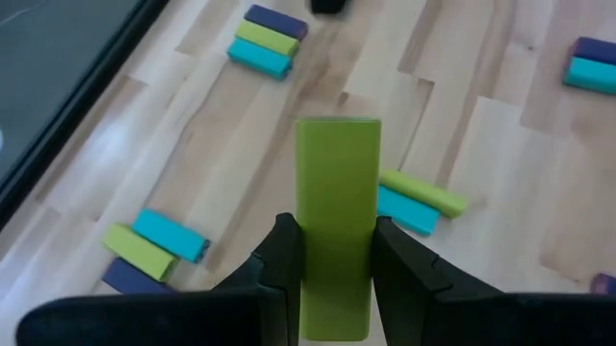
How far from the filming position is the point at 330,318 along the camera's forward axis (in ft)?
0.33

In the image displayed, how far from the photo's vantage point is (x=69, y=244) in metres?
0.32

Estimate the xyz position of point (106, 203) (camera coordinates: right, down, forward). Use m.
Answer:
(-0.217, 0.029, 0.328)

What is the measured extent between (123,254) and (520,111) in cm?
40.6

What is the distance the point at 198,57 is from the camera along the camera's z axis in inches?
14.86

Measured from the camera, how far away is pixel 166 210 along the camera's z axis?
1.039 ft

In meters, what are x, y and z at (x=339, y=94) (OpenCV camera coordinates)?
(0.031, -0.088, 0.336)

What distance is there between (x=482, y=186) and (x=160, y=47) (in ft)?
1.32

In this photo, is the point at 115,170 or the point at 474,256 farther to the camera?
the point at 115,170

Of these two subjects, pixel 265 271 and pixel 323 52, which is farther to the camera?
pixel 323 52

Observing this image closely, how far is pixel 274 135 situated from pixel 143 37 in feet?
0.77

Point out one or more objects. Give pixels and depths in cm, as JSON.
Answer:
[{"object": "yellow-green block", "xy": [336, 183], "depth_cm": 9.0}]

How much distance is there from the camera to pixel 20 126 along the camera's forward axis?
147.7 centimetres

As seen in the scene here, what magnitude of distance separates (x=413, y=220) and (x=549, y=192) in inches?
4.98

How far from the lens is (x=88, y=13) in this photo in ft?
5.51

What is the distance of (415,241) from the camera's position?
85mm

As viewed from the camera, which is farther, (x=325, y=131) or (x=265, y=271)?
(x=325, y=131)

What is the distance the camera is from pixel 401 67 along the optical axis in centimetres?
33.7
